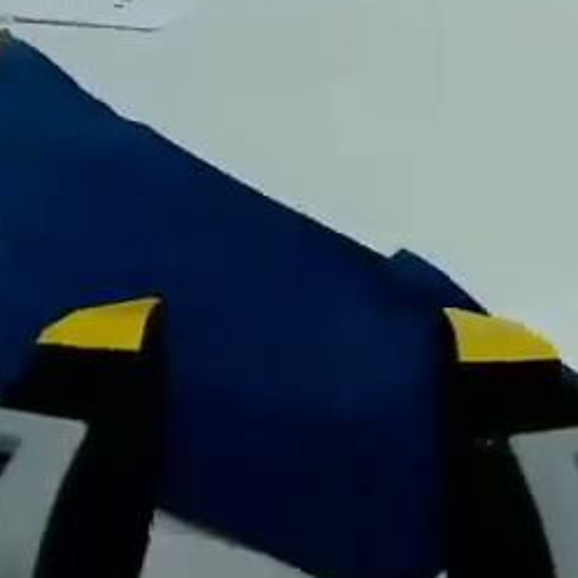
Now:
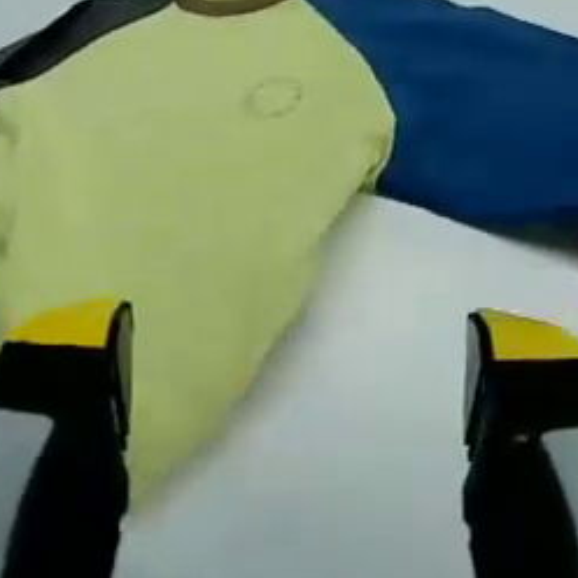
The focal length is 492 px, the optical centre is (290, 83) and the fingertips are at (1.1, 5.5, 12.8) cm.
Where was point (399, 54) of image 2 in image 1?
[23, 181]
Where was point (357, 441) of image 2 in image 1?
out of view
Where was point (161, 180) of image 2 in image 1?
out of view
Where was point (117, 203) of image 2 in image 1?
out of view
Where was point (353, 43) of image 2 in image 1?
out of view
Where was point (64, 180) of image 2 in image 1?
out of view
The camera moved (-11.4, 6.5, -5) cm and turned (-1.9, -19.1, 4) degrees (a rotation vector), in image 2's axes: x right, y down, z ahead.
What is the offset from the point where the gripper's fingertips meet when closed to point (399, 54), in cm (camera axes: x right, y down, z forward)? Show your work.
In image 1: (23, 181)
Lens distortion: too large to triangulate
Depth by eye ≈ 28.4 cm
Right of the camera = (x - centre x) × depth / focal length = (399 - 290) × 28.4 / 492 = 6.3 cm
Down from the camera = (y - centre y) × depth / focal length = (54 - 83) × 28.4 / 492 = -1.7 cm
Offset = (right, down, depth) - fingertips = (6.3, -1.7, 28.4) - (1.1, 5.5, 12.8) = (5.2, -7.2, 15.6) cm
Would the fingertips close on that exact spot? no
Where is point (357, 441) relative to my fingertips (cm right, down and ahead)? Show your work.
In image 1: out of view, so can't triangulate
Depth by eye ≈ 14.1 cm
Right of the camera ≈ 2.4 cm
Down from the camera ≈ 12.8 cm
Offset = (right, down, depth) - fingertips = (2.4, 12.8, 14.1) - (1.1, 5.5, 12.8) = (1.3, 7.3, 1.3) cm
Would the fingertips close on that exact spot? no
